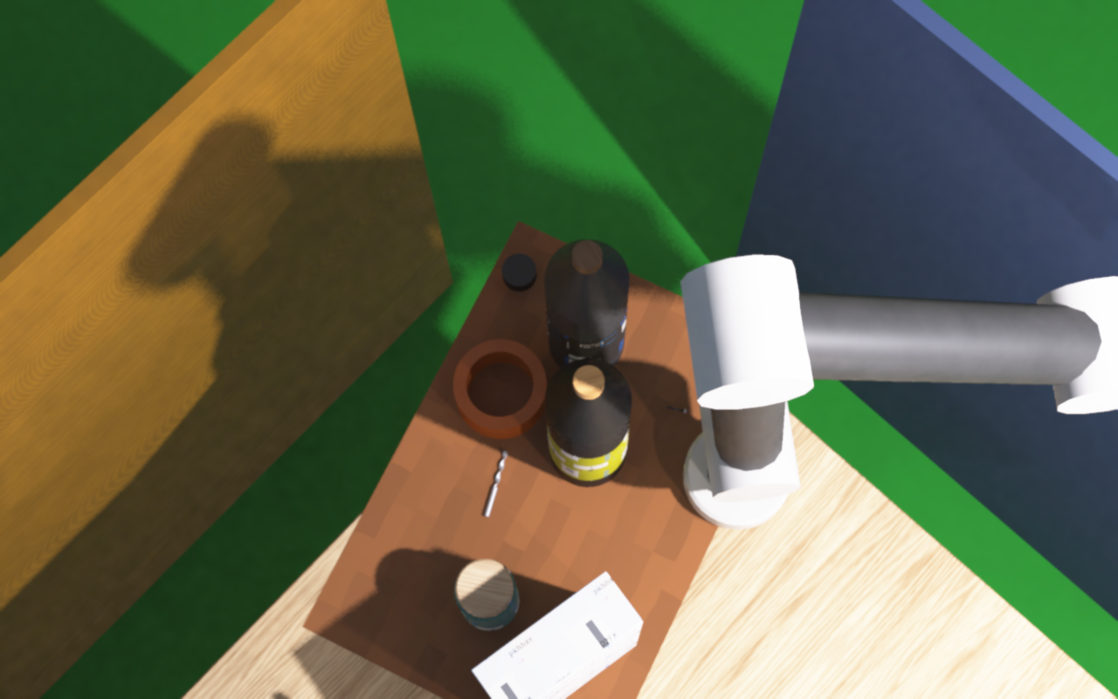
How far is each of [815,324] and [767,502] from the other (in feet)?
1.900

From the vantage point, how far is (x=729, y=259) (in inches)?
52.07

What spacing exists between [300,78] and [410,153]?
1.444ft

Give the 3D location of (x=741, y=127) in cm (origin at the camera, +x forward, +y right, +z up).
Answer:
(299.4, 32.0, 39.1)

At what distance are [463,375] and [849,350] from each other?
25.88 inches

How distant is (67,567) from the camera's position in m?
2.418

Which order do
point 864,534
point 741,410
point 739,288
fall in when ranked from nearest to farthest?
point 739,288 → point 741,410 → point 864,534

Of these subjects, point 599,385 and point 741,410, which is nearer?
point 741,410

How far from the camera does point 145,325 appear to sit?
2039 millimetres

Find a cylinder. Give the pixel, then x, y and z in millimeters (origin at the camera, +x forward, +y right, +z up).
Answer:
(519, 272), at (1980, -46, 90)

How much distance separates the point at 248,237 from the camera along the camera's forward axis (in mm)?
2096

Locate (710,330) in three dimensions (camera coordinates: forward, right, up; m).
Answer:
(1.320, 0.117, 0.015)

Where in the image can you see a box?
(564, 646)

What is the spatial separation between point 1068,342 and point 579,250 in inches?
18.92

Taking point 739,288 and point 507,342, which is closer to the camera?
point 739,288

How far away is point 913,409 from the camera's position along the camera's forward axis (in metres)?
2.699

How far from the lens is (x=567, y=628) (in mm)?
1663

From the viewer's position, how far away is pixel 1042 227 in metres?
1.907

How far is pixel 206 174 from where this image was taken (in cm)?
188.2
